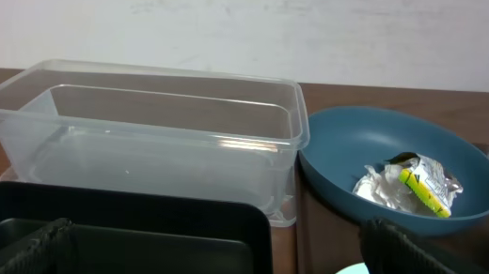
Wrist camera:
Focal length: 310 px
To be aimed dead at the black tray near (164, 245), I should move in my camera view down.
The left/right gap between the gripper fingers and the dark-blue bowl near (360, 134) measures 0.20 m to the right.
Depth-wise, along the approach, the black tray near (164, 245) lies in front of the fingers by 0.13 m.
Looking down the gripper's axis, the fingertips are behind the dark-blue bowl near (360, 134) by 0.30 m.
